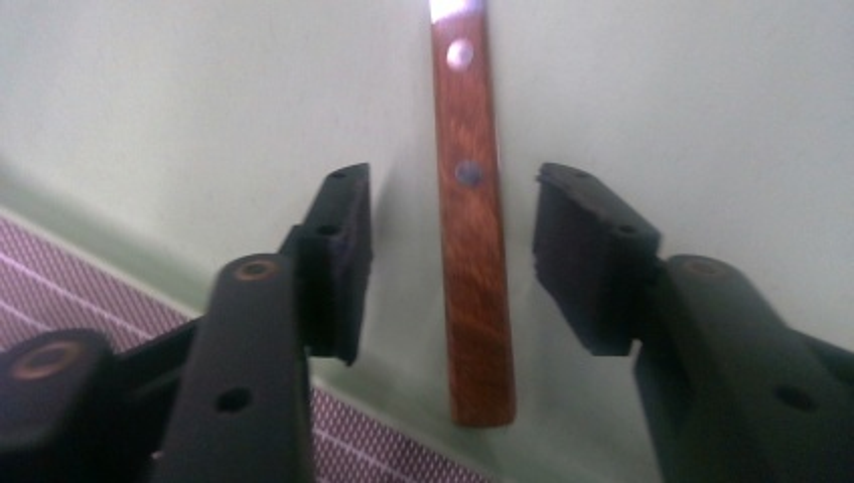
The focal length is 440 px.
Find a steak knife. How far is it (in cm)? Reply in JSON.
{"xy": [474, 250], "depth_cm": 10.9}
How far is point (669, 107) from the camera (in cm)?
10.5
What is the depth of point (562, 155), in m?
0.11
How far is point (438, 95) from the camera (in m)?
0.11
